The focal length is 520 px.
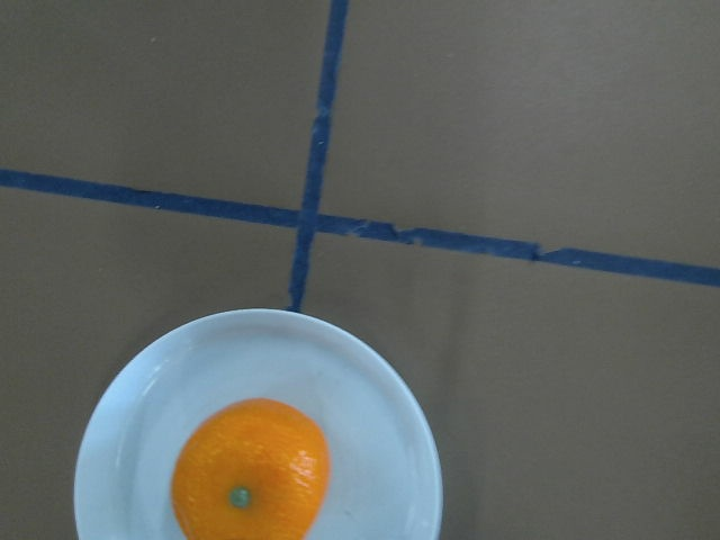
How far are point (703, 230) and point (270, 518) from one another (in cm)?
28.1

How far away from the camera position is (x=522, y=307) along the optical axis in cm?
29.4

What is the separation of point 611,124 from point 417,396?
0.627 ft

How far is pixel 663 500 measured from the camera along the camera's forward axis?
0.286 m

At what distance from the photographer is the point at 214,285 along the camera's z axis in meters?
0.307

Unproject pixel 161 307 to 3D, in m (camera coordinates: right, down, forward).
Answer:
(-0.118, 0.023, 0.308)

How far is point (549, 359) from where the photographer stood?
0.292m

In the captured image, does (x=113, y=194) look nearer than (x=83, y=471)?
No

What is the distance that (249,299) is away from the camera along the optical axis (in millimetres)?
305

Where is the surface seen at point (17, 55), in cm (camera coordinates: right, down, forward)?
(-21.3, -13.2, 32.0)

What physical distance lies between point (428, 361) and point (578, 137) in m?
0.155

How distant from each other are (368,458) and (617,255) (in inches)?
7.08

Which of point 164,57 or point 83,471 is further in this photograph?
point 164,57

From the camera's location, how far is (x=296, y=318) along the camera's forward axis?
283 mm

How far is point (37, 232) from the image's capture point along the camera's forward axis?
31.4 centimetres

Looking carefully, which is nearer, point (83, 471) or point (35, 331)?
point (83, 471)

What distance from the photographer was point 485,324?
295 mm

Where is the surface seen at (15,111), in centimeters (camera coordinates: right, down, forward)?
(-21.3, -9.6, 31.9)

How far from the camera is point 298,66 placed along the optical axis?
12.22 inches

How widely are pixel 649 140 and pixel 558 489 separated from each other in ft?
0.670

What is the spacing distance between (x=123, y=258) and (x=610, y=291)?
283mm
